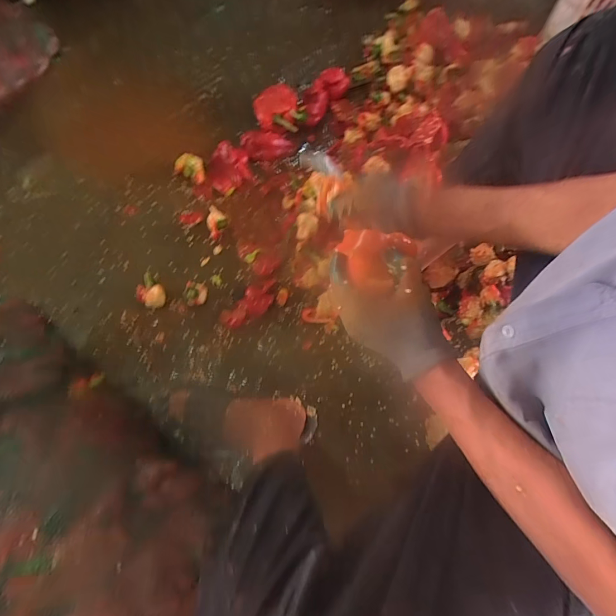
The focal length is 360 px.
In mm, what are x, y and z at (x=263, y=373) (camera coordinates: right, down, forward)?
(-91, 133, 737)

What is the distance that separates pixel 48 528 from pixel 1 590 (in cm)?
7.4

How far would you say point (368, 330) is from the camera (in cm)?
40.0

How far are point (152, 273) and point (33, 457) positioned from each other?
0.400 metres

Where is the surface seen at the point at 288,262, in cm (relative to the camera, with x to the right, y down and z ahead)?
(-4.4, -10.1, 79.6)

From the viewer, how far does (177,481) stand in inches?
22.24

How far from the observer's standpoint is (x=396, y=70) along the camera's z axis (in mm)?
912

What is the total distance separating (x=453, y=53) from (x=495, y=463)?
1.004 metres

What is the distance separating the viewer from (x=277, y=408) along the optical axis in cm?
63.2

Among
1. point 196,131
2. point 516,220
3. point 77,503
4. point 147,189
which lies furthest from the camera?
point 196,131

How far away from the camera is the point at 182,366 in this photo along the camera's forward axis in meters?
0.734

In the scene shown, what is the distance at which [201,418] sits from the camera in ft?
2.221

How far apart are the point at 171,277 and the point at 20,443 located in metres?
0.392

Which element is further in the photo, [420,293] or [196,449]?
[196,449]

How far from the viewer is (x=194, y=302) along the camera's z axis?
0.753 metres

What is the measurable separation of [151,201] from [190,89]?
1.001 ft

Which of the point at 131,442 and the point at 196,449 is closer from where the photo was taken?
the point at 131,442

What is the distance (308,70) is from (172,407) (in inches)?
38.81

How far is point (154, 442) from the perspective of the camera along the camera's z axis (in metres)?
0.643

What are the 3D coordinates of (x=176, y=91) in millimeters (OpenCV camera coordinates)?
(-329, -540, 895)

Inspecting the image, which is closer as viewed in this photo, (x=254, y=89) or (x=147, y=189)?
(x=147, y=189)

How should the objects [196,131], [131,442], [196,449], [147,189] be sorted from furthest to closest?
[196,131] → [147,189] → [196,449] → [131,442]

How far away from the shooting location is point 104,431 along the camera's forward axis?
0.575m
